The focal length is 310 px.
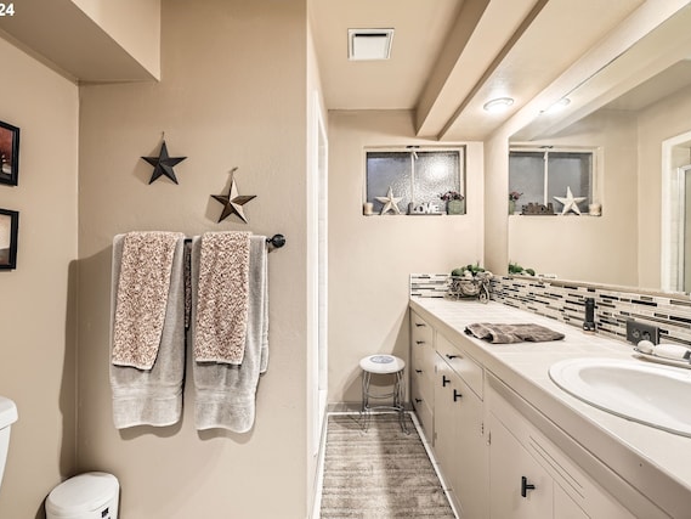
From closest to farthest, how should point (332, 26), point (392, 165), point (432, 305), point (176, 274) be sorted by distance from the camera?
point (176, 274), point (332, 26), point (432, 305), point (392, 165)

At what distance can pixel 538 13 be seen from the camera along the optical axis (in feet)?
3.99

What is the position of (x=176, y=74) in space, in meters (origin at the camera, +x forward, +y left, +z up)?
(1.35, 0.73, 0.80)

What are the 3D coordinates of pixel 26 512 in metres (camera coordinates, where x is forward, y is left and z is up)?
(1.13, 1.15, -0.91)

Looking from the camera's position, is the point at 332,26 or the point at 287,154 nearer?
the point at 287,154

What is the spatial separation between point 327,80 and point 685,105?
1.85 meters

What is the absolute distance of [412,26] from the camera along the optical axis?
164cm

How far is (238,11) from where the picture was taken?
4.38ft

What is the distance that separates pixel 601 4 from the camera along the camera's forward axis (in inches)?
46.4

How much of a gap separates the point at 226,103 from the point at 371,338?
6.43 feet

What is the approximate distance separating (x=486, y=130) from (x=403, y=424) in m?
2.36

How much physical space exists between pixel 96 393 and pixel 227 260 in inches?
33.4

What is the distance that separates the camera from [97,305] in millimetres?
1360

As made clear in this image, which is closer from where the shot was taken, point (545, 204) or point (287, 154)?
point (287, 154)

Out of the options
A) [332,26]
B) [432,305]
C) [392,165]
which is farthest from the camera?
[392,165]

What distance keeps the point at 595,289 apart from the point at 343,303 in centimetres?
167

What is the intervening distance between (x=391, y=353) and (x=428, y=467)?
0.86m

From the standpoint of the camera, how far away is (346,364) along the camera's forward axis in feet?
8.48

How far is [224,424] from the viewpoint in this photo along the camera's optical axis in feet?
4.12

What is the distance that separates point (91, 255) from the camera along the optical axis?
1360mm

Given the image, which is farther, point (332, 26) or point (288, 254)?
point (332, 26)

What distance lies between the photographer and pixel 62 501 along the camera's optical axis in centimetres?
115

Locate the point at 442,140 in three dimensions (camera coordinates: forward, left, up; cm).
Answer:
(260, -82, 100)
